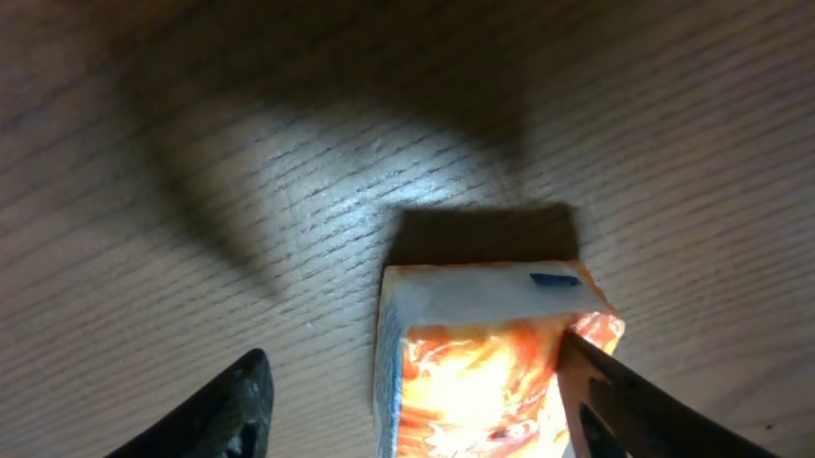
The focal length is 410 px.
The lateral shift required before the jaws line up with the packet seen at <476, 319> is 16 millimeters to the right.
